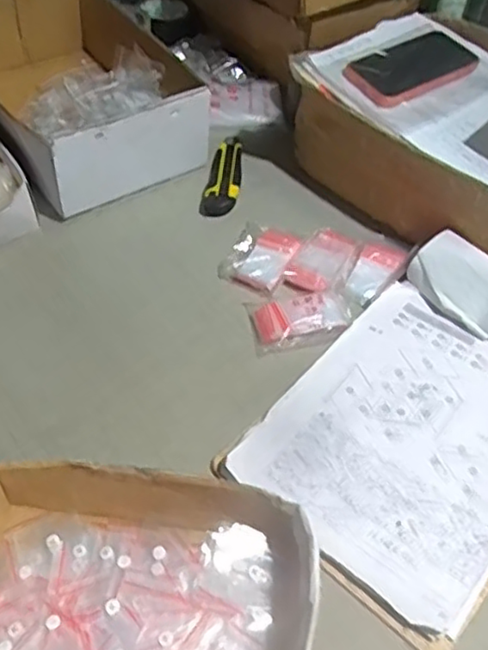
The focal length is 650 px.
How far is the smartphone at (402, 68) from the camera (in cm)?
71.7
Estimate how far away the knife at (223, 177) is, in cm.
77.6
